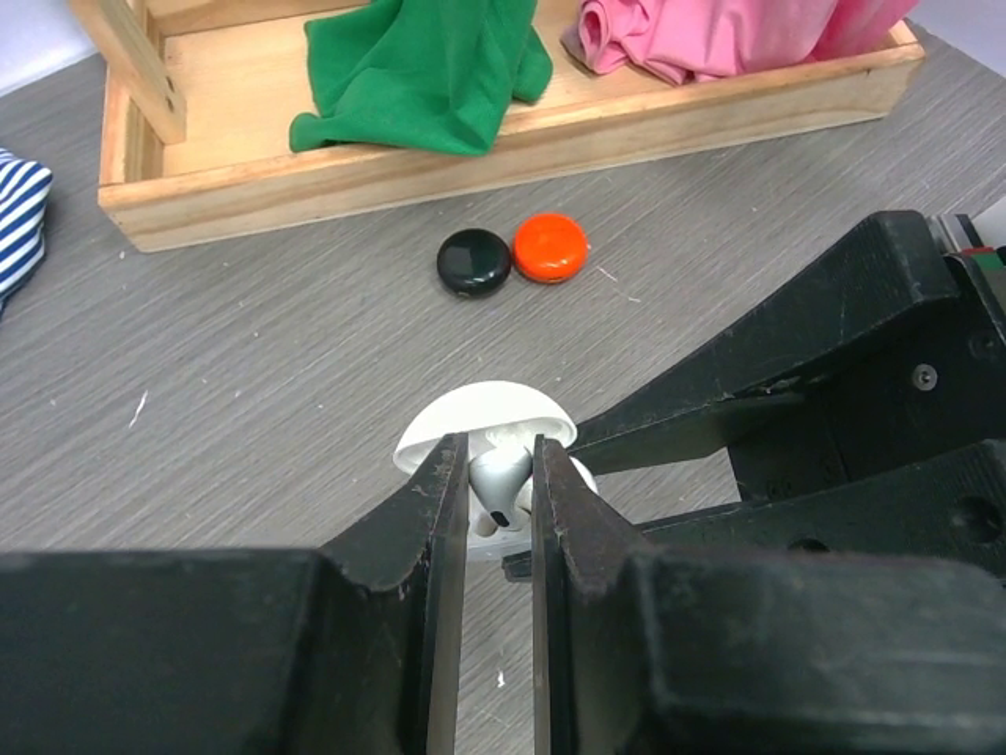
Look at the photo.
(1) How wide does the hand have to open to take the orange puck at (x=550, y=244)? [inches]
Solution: Around 1.9 inches.
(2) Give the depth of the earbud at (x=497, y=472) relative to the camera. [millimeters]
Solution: Around 149 millimeters.
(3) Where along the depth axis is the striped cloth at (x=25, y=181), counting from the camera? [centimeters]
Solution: Around 40.6 centimeters.
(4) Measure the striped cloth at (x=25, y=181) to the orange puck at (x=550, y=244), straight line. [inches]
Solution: Around 13.9 inches.
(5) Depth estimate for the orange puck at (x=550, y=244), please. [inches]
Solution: Around 15.8 inches.
